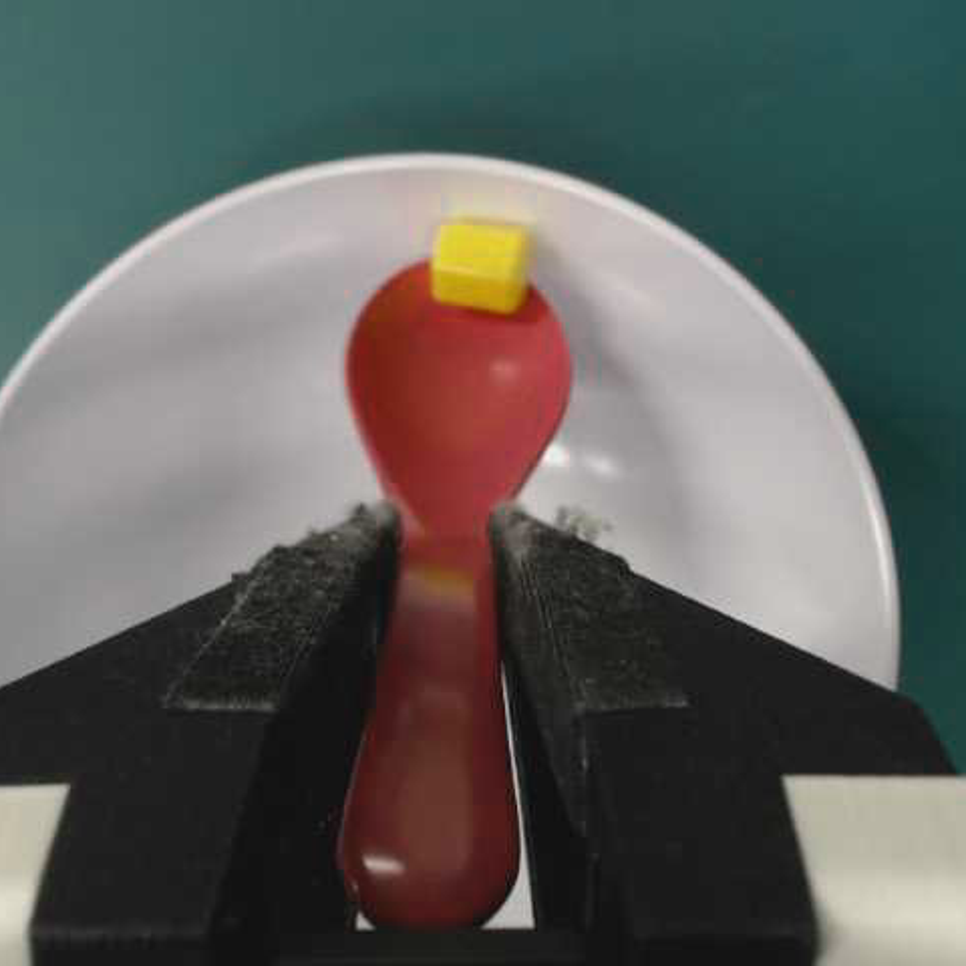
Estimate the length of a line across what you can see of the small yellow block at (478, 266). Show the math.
Physical size ≈ 1.2 cm
Opposite edges: (476, 307), (482, 224)
Apparent size = √((482 - 476)² + (307 - 224)²) = 83 px
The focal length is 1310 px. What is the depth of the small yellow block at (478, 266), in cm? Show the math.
Depth = focal length × physical size / apparent size = 1310 × 1.2 / 83 = 18.9 cm
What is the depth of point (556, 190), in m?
0.223
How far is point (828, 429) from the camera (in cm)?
20.4
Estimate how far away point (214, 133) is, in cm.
30.4
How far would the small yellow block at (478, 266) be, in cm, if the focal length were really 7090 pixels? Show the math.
Depth = focal length × physical size / apparent size = 7090 × 1.2 / 83 = 102.5 cm
